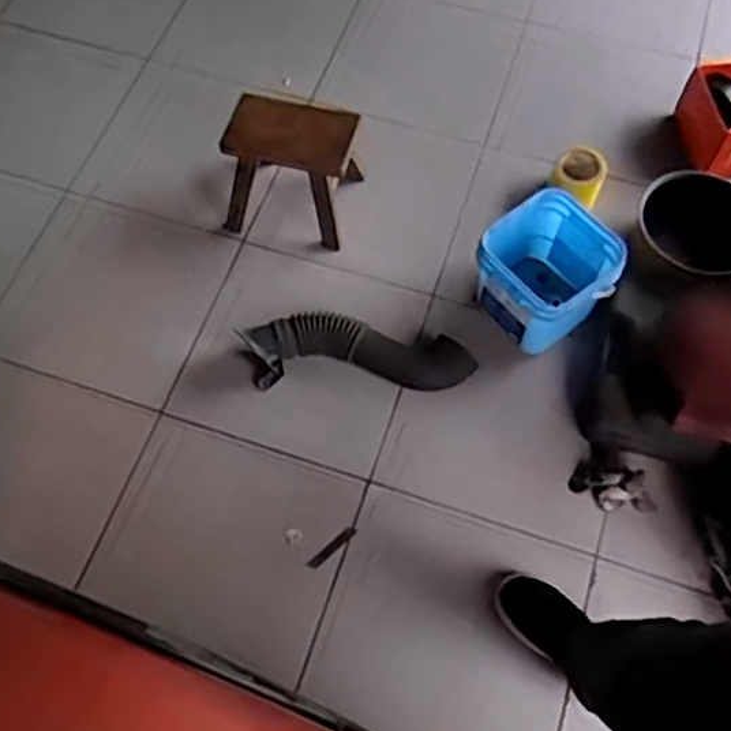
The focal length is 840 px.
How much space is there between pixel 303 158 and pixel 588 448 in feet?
2.331

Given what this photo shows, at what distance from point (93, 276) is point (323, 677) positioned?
2.762 feet

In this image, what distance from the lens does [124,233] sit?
1.617 m

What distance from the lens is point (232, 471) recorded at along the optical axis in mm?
1446

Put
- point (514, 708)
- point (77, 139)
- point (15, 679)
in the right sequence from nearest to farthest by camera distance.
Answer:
point (15, 679), point (514, 708), point (77, 139)

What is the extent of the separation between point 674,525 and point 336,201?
0.857 meters

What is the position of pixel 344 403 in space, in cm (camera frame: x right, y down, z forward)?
(-3.8, 6.8, 151.2)

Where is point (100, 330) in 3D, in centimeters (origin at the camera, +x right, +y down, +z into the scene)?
(-49.4, -6.5, 154.4)

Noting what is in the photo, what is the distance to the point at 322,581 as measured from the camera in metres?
1.374

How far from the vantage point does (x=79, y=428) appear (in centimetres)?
144.4

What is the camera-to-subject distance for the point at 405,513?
144.0 cm

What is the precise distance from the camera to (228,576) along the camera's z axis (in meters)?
1.350

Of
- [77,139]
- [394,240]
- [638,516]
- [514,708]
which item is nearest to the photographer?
[514,708]

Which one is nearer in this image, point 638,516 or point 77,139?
point 638,516

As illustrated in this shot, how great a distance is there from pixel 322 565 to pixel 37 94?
1401 millimetres

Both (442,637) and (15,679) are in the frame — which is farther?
(442,637)

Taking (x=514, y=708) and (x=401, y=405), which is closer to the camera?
(x=514, y=708)

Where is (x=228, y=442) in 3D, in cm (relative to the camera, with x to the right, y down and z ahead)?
(-24.2, 13.6, 147.1)

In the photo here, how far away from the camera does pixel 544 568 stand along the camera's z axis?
1.418 m

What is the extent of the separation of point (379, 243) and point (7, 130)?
1.016 meters

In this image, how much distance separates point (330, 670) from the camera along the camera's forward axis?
4.314 feet

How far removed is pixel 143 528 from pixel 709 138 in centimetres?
133.8

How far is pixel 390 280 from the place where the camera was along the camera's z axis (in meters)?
1.709
